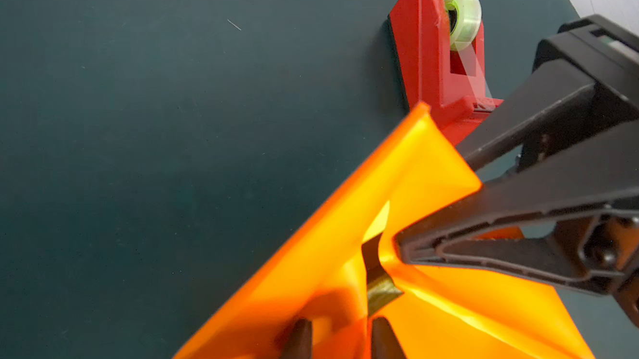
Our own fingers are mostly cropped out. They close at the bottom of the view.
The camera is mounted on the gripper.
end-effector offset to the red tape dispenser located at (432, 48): Right by 8.6 cm, up by 4.0 cm and forward by 23.4 cm.
